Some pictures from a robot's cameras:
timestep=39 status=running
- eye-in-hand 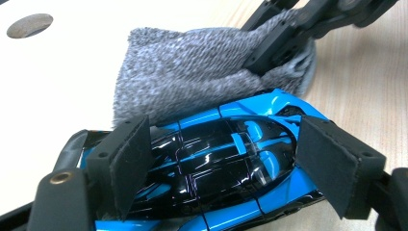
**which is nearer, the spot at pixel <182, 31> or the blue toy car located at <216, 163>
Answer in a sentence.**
Of the spot at pixel <182, 31> and the blue toy car located at <216, 163>, the shallower in depth is the blue toy car located at <216, 163>.

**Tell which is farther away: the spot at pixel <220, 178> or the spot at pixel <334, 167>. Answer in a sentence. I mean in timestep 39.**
Between the spot at pixel <220, 178> and the spot at pixel <334, 167>, the object deeper in the scene is the spot at pixel <220, 178>.

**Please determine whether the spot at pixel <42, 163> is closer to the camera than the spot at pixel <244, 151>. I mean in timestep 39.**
No

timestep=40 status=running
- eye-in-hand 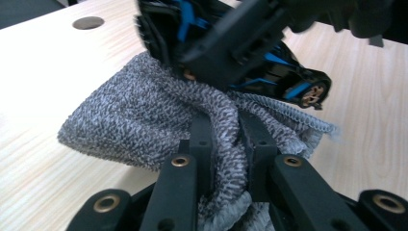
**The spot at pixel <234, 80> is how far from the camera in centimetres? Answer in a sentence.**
The spot at pixel <234, 80> appears at a camera distance of 9.4 cm.

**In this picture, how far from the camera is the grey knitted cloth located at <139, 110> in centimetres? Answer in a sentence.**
The grey knitted cloth located at <139, 110> has a depth from the camera of 10.7 cm.

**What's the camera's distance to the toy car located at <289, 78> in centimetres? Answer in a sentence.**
The toy car located at <289, 78> appears at a camera distance of 12.4 cm.

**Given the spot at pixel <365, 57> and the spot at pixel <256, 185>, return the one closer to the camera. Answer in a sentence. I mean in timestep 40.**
Between the spot at pixel <365, 57> and the spot at pixel <256, 185>, the one more in the foreground is the spot at pixel <256, 185>.

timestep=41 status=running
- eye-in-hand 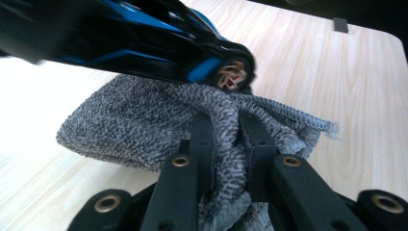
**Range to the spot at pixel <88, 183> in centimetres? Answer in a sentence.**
The camera sees the spot at pixel <88, 183> at a depth of 15.7 cm.

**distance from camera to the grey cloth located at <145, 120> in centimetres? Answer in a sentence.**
In this image, the depth of the grey cloth located at <145, 120> is roughly 10.3 cm.

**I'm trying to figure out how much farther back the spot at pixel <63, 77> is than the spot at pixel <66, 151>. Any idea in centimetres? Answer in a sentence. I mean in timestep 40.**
How much farther the spot at pixel <63, 77> is than the spot at pixel <66, 151> from the camera: 6.8 cm.

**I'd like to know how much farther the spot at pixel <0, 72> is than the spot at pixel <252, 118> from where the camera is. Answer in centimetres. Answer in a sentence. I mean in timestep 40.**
Behind the spot at pixel <252, 118>, at a greater camera distance, sits the spot at pixel <0, 72>, by 16.1 cm.

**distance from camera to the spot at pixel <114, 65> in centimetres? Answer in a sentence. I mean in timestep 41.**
By my estimate, the spot at pixel <114, 65> is 7.6 cm from the camera.

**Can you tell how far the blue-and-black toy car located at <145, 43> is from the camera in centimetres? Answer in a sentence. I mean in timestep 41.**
From where the picture was taken, the blue-and-black toy car located at <145, 43> is about 7.9 cm away.

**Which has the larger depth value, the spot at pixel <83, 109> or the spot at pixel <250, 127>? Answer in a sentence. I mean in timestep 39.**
Of the pair the spot at pixel <83, 109> and the spot at pixel <250, 127>, the one farther out is the spot at pixel <83, 109>.

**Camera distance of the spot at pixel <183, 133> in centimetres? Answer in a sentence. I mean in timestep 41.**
The image puts the spot at pixel <183, 133> at a depth of 10.1 cm.

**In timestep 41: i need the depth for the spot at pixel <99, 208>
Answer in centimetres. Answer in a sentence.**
Relative to the camera, the spot at pixel <99, 208> sits at a depth of 5.4 cm.

